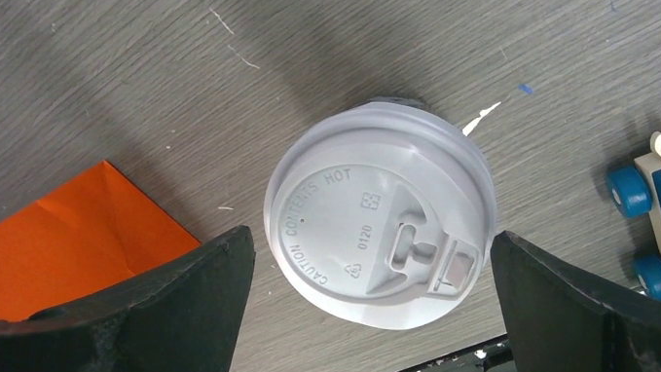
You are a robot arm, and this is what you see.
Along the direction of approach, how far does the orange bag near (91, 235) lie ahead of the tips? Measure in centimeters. 4.5
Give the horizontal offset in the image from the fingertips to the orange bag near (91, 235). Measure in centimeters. left by 15.3
